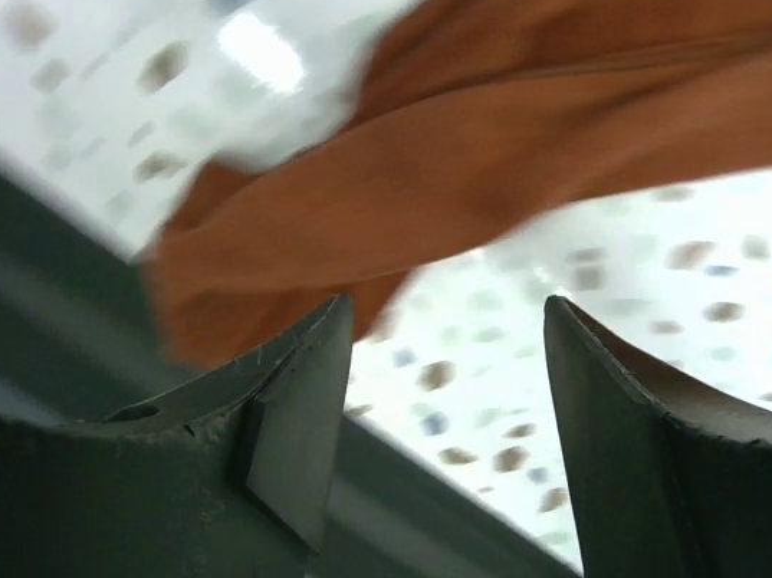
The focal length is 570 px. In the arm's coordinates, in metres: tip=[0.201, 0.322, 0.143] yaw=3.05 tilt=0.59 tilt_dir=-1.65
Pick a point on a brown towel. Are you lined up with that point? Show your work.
Brown towel: pixel (657, 35)
Where the gripper would land: (451, 215)
Offset right in the image ≈ 0.088 m
Offset up in the image ≈ 0.076 m
Image right, in the arm's axes = (cos(yaw), sin(yaw)) = (cos(3.05), sin(3.05)) = (-0.996, 0.091)
Image up, in the arm's axes = (-sin(yaw), cos(yaw)) = (-0.091, -0.996)
Move = offset right * image right + offset up * image up = 0.088 * (-0.996, 0.091) + 0.076 * (-0.091, -0.996) = (-0.095, -0.068) m
Goal = tip + move = (0.201, 0.322) + (-0.095, -0.068) = (0.106, 0.254) m
Length of the move = sqrt((-0.095)^2 + (-0.068)^2) = 0.117 m
Lined up (within 0.02 m)? 0.117 >= 0.02, so no
